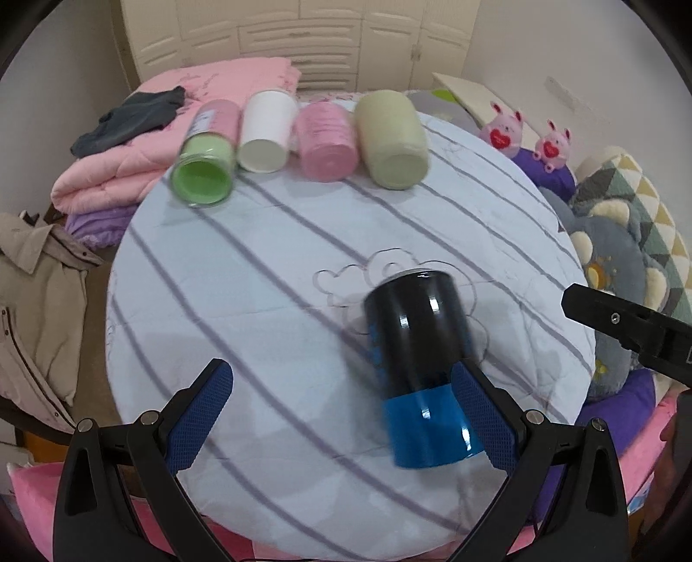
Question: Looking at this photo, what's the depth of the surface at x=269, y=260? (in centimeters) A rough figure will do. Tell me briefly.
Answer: The surface at x=269, y=260 lies at roughly 22 cm from the camera.

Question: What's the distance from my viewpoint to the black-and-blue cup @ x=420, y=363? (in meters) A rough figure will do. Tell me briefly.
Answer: The black-and-blue cup @ x=420, y=363 sits 0.13 m from the camera.

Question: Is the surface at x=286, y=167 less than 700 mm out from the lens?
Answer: yes

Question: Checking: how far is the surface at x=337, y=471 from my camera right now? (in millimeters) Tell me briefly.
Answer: Measured from the camera, the surface at x=337, y=471 is 143 mm away.

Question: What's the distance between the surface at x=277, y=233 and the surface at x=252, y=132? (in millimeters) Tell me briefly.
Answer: Going straight from the surface at x=277, y=233 to the surface at x=252, y=132 covers 109 mm.

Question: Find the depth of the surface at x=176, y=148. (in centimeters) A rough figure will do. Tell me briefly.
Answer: From the lens, the surface at x=176, y=148 is about 57 cm away.

